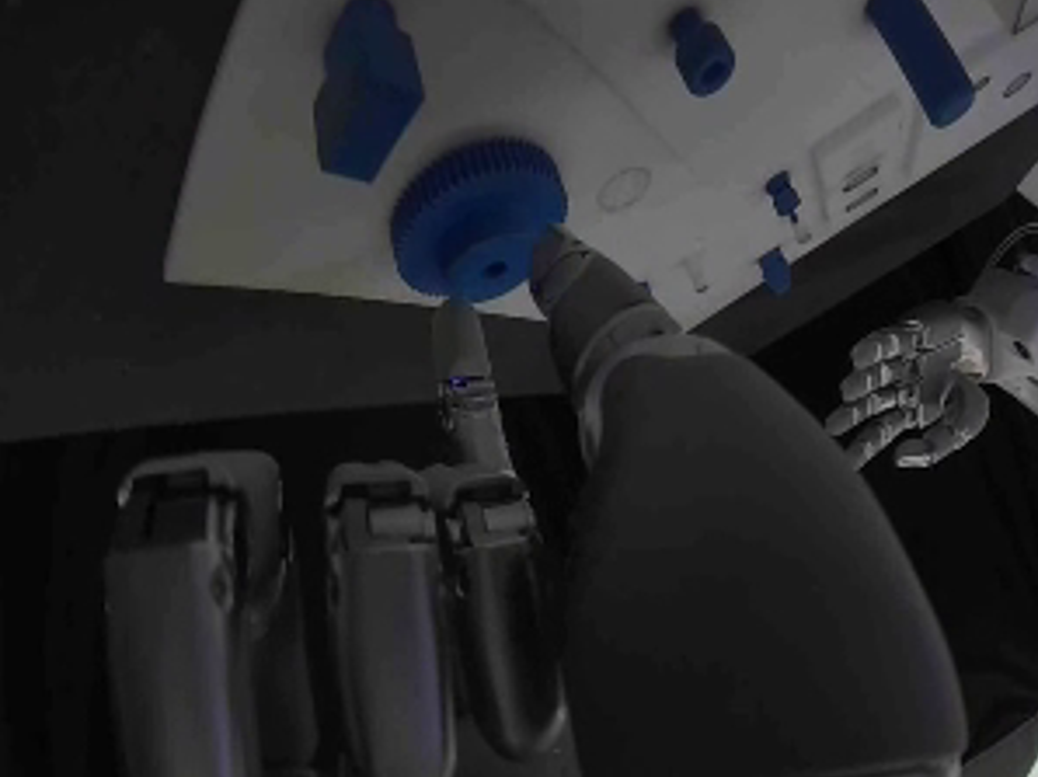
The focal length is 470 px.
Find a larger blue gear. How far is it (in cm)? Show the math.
Pixel: (468, 224)
Endpoints: (398, 262), (557, 182)
Span in pixels = √((557 - 398)² + (262 - 182)²) = 178 px
Real span ≈ 5.5 cm
Distance = focal length · real span / span in pixels = 470 · 5.5 / 178 = 14.5 cm
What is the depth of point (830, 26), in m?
0.113
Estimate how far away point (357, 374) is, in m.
0.235
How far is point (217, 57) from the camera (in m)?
0.073
